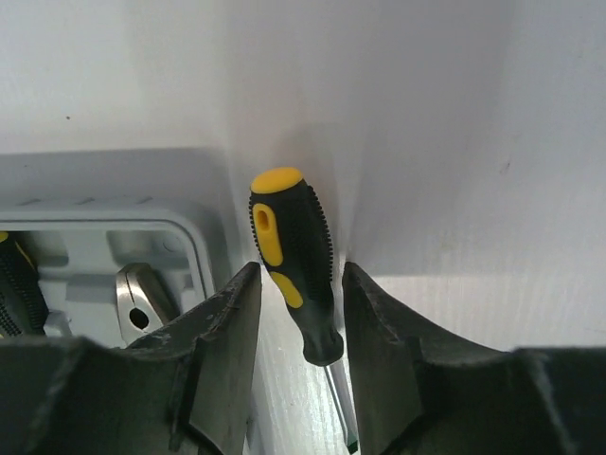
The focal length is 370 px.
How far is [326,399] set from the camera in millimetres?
186

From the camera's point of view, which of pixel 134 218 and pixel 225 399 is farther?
pixel 134 218

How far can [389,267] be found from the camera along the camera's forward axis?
14.9 cm

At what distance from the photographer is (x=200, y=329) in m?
0.083

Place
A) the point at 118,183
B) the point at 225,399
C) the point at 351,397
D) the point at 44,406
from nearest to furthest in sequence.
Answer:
the point at 44,406 < the point at 225,399 < the point at 118,183 < the point at 351,397

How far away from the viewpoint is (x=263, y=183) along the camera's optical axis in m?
0.121

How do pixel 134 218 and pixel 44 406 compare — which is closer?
pixel 44 406

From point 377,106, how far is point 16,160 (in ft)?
0.473

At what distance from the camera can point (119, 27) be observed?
126 mm

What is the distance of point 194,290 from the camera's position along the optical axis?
5.69 inches

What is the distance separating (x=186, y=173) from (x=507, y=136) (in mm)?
116

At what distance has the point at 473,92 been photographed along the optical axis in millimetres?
118

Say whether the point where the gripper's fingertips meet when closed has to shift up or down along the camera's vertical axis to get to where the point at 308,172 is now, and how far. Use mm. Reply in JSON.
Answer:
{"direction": "up", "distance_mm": 37}

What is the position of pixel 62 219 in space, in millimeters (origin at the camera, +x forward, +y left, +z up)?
(136, 91, 3)

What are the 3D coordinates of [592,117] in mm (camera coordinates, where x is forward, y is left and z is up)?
(116, -91, 35)

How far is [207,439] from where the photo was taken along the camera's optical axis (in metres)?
0.071

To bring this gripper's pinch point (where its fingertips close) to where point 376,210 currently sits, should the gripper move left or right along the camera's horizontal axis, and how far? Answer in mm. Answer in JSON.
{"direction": "right", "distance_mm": 28}

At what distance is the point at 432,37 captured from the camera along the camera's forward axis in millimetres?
113

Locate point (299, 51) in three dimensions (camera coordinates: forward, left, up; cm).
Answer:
(12.1, 0.2, 5.7)

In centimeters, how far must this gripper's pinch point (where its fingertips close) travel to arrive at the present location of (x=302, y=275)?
2.0

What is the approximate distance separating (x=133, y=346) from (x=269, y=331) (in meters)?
0.105

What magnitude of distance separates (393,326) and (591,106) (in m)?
0.097

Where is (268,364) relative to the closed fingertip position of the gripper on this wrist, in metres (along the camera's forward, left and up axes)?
(0.032, 0.017, -0.051)

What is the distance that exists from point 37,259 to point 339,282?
134 millimetres

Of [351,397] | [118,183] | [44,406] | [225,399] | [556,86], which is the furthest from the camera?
[351,397]

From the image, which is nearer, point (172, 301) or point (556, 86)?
point (556, 86)

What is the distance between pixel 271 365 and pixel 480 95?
0.482 ft
